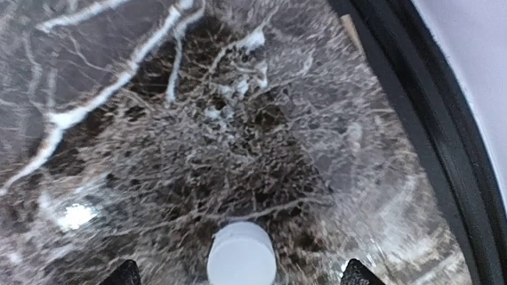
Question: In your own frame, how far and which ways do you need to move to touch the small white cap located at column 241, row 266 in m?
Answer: right by 0.000, up by 0.002, forward by 0.003

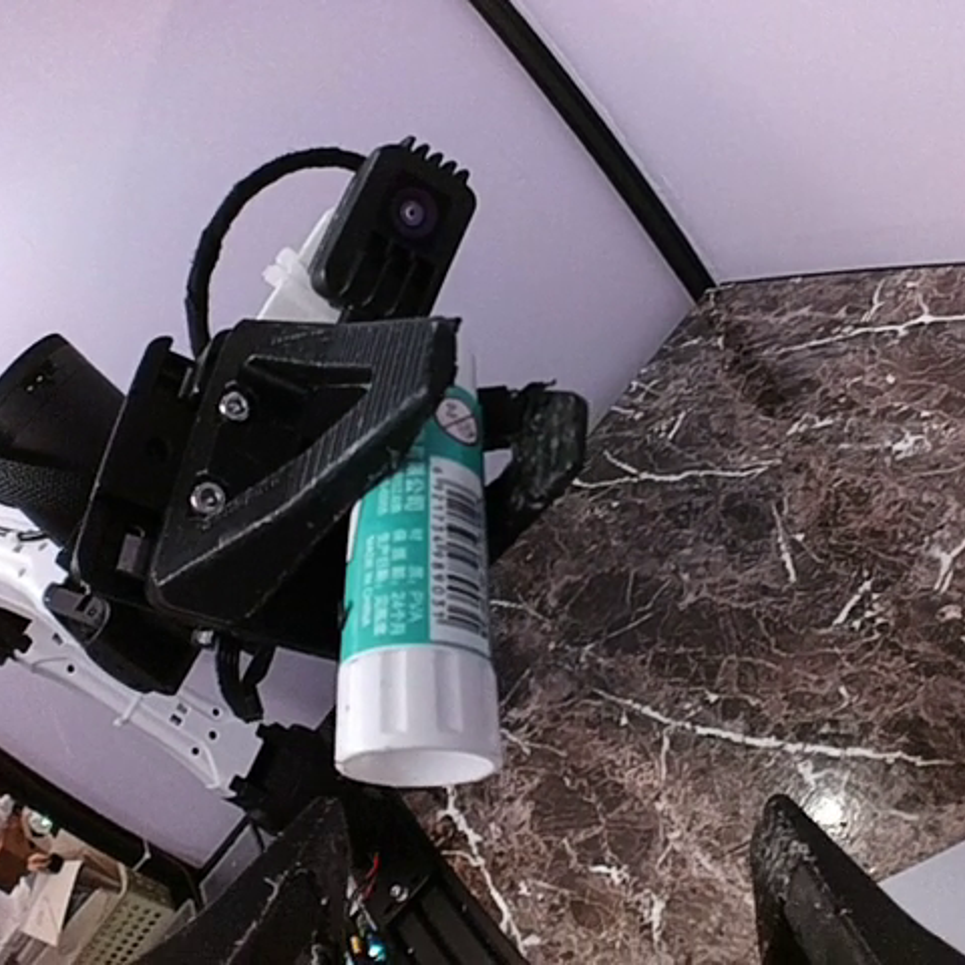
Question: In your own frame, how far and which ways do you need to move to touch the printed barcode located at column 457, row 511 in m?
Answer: left by 0.014, up by 0.038, forward by 0.031

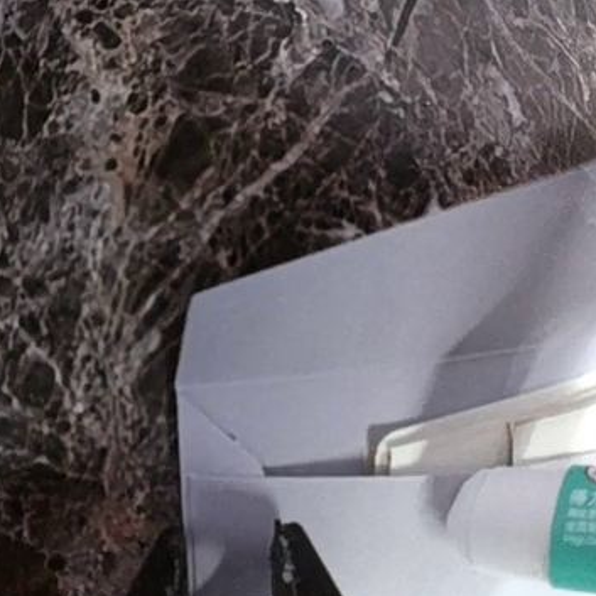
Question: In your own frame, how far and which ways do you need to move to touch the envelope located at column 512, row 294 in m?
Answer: right by 0.059, up by 0.032, forward by 0.035

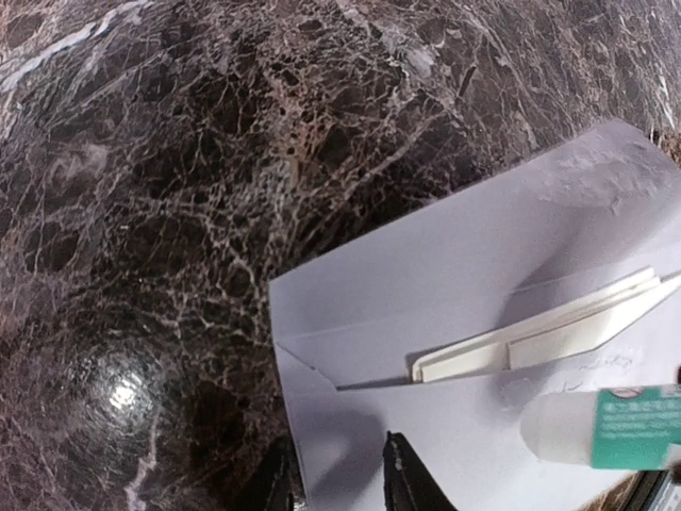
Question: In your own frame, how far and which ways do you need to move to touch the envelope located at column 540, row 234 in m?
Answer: right by 0.069, up by 0.048, forward by 0.044

